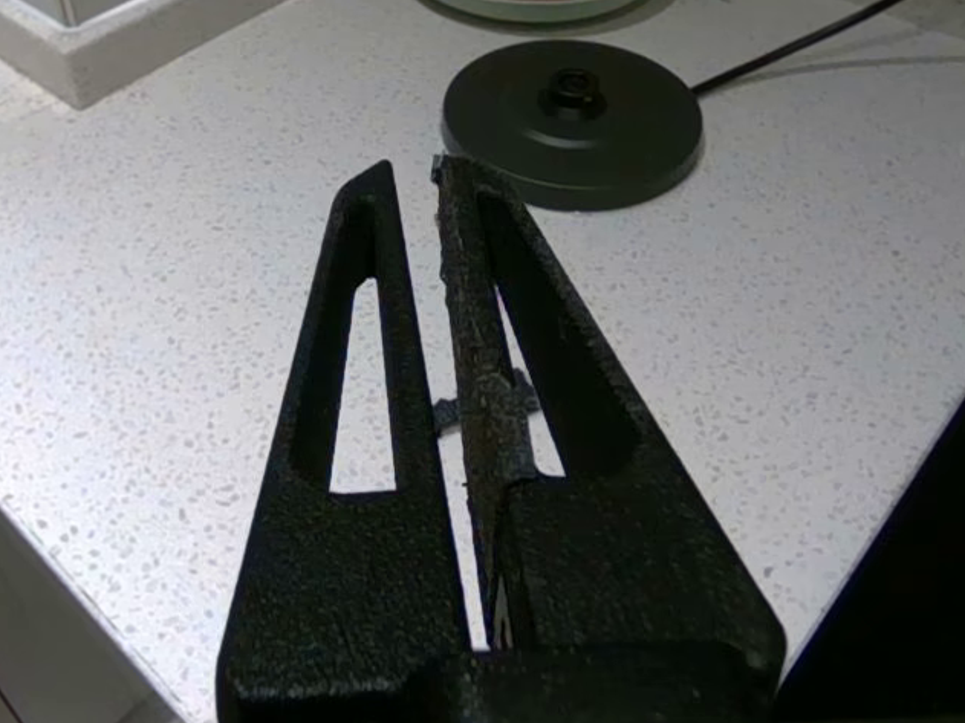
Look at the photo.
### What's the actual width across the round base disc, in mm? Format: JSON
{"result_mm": 140}

